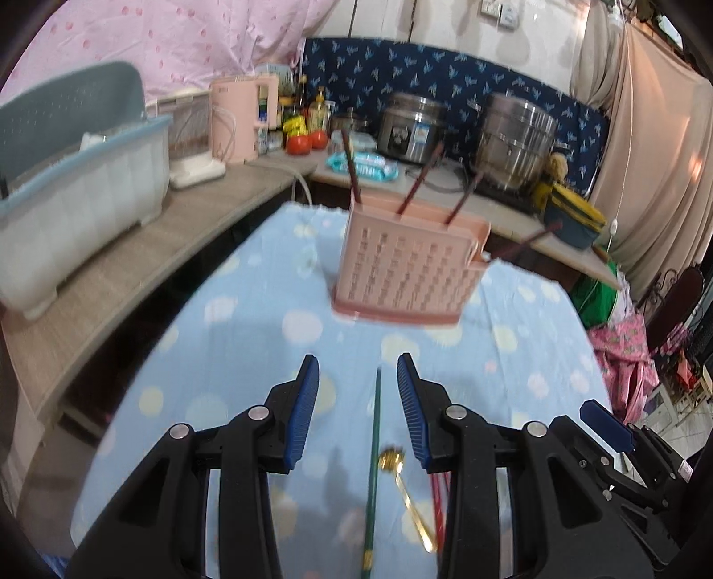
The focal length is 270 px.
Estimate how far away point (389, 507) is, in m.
0.190
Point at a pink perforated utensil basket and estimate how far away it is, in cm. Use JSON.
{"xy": [407, 268], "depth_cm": 31.1}
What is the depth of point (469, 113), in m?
0.930
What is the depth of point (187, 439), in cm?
6.1
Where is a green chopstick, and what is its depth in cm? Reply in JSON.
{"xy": [374, 455], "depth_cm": 22.8}
